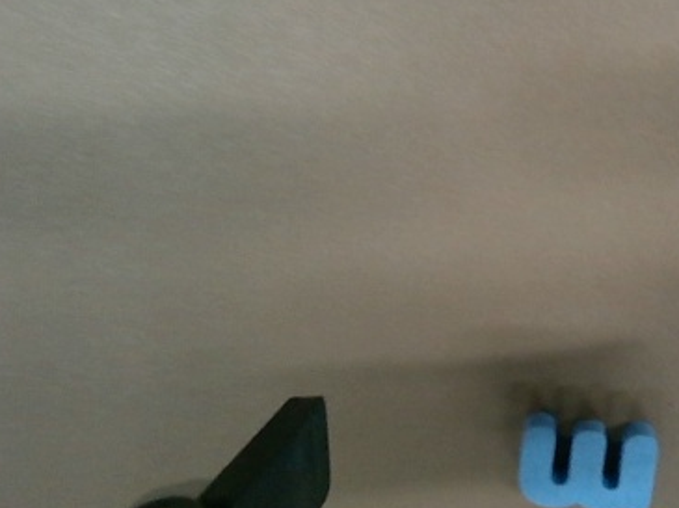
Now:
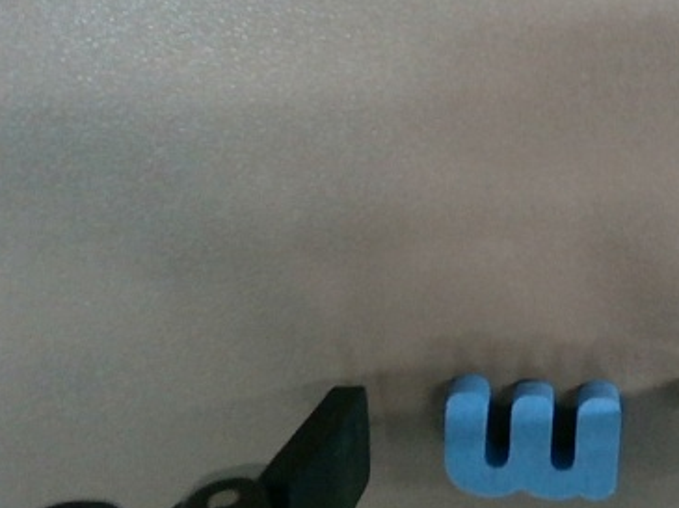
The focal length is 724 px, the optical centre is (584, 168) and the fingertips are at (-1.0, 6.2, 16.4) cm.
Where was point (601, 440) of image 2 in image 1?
[641, 467]
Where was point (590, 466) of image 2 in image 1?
[631, 487]
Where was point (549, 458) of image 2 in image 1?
[600, 480]
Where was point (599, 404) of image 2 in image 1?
[642, 440]
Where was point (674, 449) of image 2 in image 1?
out of view
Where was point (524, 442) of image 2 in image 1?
[581, 466]
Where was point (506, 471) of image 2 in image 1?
[566, 488]
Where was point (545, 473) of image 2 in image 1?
[597, 491]
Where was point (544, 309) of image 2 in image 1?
[602, 364]
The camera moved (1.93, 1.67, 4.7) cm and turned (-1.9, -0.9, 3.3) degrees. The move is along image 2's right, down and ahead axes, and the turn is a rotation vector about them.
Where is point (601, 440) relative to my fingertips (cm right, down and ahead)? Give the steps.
Match in image 1: (641, 467)
Lens distortion: small
With the camera's turn undone = (641, 467) rotated by (1.9, 0.9, -3.3) degrees = (668, 436)
Shift in x = 668 - 601 = 67 px
Pixels from centre = 668 - 584 = 84 px
Depth = (focal length × move right - pixels from centre × move ahead) / shift = (724 × 1.93 - 84 × 4.7) / 67 = (1397.32 - 394.8) / 67 = 1002.52 / 67 = 15.0 cm
Right of the camera = (x - centre x) × depth / focal length = (601 - 584) × 15.0 / 724 = 0.4 cm
Down from the camera = (y - centre y) × depth / focal length = (440 - 168) × 15.0 / 724 = 5.6 cm
From the fingertips = (right, down, depth) - fingertips = (0.4, 5.6, 15.0) - (-1.0, 6.2, 16.4) = (1.4, -0.6, -1.4) cm
If I closed now, would that point be between the fingertips? yes
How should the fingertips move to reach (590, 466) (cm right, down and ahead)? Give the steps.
Match in image 1: (631, 487)
Lens distortion: small
With the camera's turn undone = (631, 487) rotated by (1.9, 0.9, -3.3) degrees = (659, 456)
Shift in x = 659 - 590 = 69 px
Pixels from centre = 659 - 584 = 75 px
Depth = (focal length × move right - pixels from centre × move ahead) / shift = (724 × 1.93 - 75 × 4.7) / 69 = (1397.32 - 352.5) / 69 = 1044.82 / 69 = 15.1 cm
Right of the camera = (x - centre x) × depth / focal length = (590 - 584) × 15.1 / 724 = 0.1 cm
Down from the camera = (y - centre y) × depth / focal length = (466 - 168) × 15.1 / 724 = 6.2 cm
From the fingertips = (right, down, depth) - fingertips = (0.1, 6.2, 15.1) - (-1.0, 6.2, 16.4) = (1.1, 0.0, -1.3) cm
If I closed now, would that point be between the fingertips? yes
